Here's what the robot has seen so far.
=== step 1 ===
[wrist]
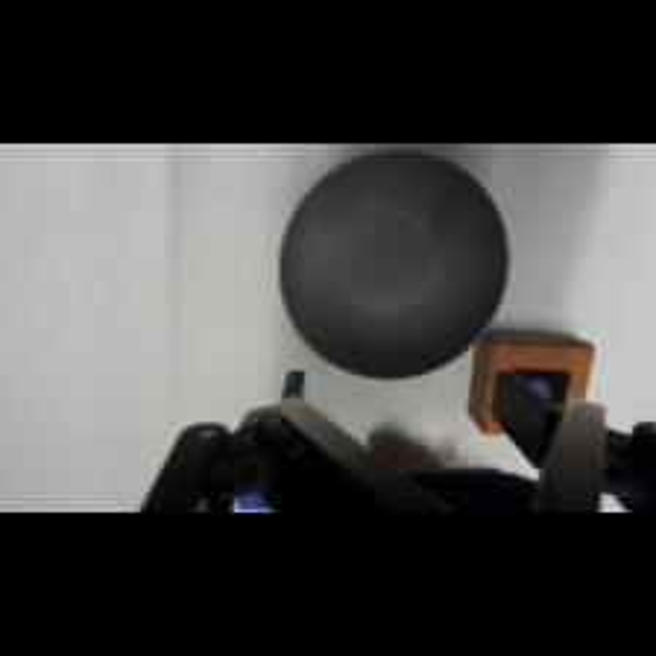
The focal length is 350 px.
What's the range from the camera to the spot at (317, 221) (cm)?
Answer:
30
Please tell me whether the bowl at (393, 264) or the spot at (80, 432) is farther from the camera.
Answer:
spot at (80, 432)
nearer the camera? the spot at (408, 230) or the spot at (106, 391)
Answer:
spot at (408, 230)
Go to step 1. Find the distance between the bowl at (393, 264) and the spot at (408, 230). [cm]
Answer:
3
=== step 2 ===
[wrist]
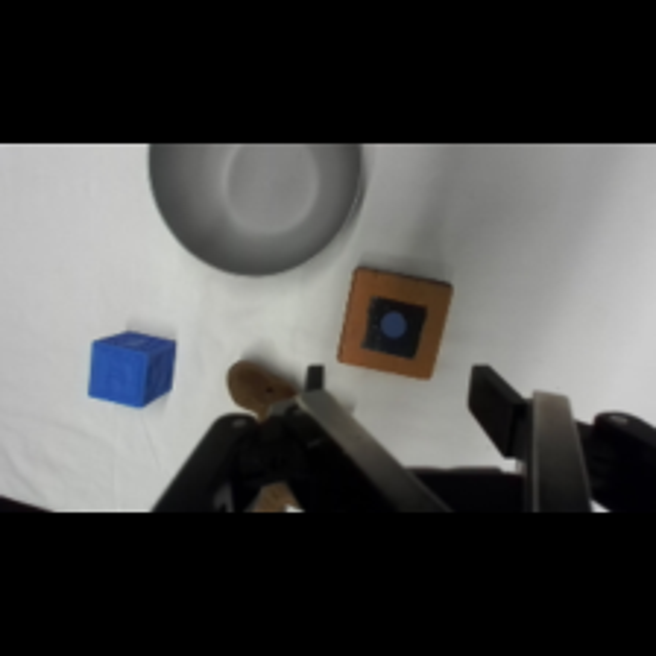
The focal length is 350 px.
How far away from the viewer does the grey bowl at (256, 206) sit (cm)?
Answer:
35
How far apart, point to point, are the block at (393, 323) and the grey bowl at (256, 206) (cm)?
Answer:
18
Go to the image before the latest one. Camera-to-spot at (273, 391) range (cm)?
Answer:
37
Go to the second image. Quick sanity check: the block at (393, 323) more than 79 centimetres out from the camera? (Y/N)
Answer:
N
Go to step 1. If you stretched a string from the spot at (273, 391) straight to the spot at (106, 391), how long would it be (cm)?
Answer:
18
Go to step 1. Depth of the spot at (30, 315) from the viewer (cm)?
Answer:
36
